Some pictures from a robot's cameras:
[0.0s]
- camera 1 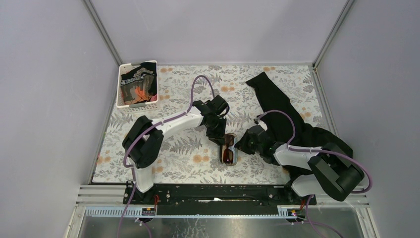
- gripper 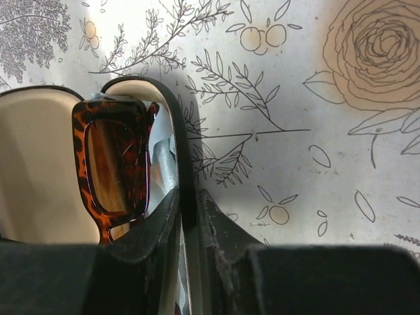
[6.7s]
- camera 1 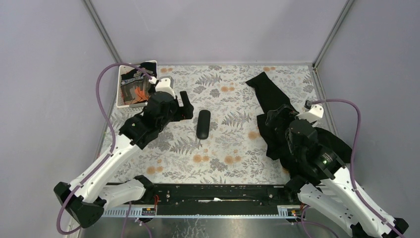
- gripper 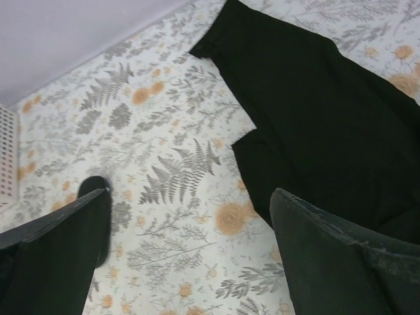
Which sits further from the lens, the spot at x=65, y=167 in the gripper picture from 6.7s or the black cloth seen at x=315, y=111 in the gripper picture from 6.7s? The spot at x=65, y=167 in the gripper picture from 6.7s
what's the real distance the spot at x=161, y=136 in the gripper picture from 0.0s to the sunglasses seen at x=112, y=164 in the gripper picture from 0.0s 28 mm
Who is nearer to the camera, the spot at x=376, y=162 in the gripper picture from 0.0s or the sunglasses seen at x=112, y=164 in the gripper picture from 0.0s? The spot at x=376, y=162 in the gripper picture from 0.0s
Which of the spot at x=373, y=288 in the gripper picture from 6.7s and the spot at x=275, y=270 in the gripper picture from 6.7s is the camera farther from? The spot at x=275, y=270 in the gripper picture from 6.7s
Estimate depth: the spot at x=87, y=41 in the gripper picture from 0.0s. 170 mm
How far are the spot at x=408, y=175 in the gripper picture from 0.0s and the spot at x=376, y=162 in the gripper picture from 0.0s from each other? 10 mm
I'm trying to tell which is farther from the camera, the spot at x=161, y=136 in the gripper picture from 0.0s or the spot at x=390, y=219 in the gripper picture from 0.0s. The spot at x=161, y=136 in the gripper picture from 0.0s
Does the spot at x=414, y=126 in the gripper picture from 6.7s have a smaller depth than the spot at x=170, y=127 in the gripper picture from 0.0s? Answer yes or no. No
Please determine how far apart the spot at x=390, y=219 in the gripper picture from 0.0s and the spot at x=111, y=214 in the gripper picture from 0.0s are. 122 mm
